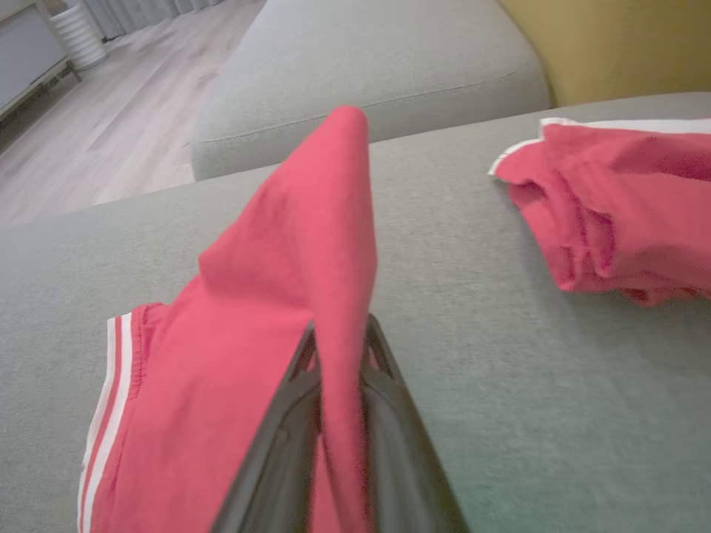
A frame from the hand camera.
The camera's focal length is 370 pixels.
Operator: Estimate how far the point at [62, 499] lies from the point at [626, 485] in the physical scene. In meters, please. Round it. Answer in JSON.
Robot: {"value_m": 0.30}
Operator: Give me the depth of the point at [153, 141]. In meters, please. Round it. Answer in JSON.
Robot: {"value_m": 1.52}
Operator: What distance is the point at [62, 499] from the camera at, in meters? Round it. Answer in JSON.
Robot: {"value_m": 0.19}
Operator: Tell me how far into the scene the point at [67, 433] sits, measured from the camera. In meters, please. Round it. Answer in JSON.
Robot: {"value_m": 0.22}
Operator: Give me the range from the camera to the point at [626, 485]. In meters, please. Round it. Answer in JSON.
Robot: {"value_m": 0.15}
